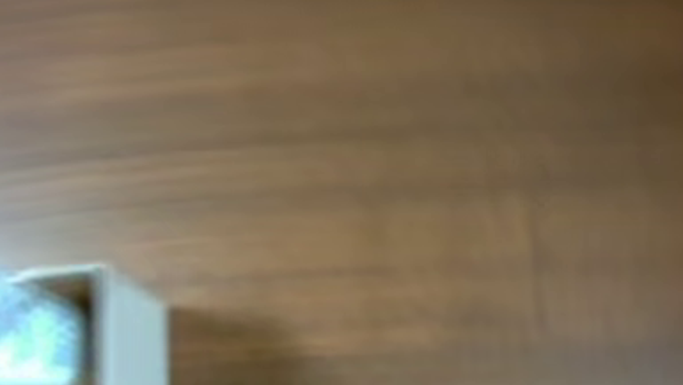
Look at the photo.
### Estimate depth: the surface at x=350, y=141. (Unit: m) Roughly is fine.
0.42

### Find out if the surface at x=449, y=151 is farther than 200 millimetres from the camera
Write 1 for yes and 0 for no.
1

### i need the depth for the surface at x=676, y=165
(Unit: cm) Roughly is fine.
41

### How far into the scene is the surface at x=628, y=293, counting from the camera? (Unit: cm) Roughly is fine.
37

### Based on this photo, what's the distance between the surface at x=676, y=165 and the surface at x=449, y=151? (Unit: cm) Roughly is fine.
16

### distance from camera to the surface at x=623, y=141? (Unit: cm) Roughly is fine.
42

